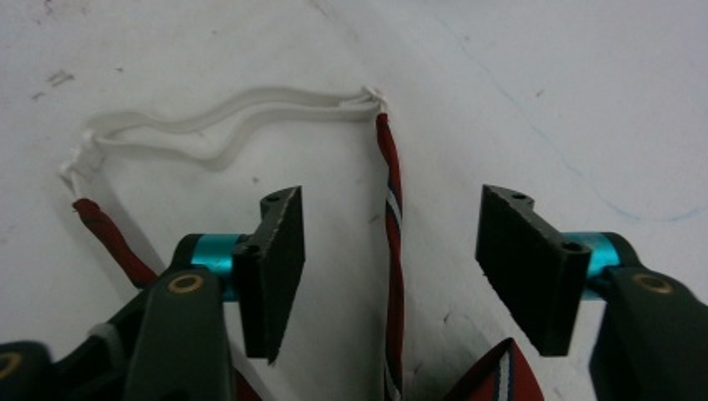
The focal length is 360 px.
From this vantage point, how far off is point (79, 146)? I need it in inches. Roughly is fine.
Looks like 5 in.
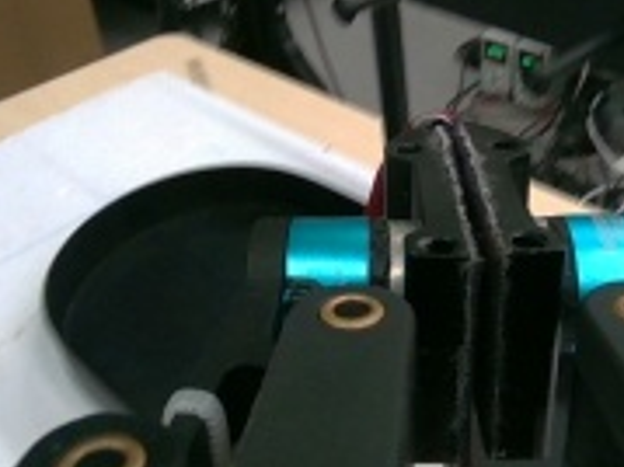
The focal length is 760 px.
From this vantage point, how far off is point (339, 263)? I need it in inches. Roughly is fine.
Looks like 3 in.
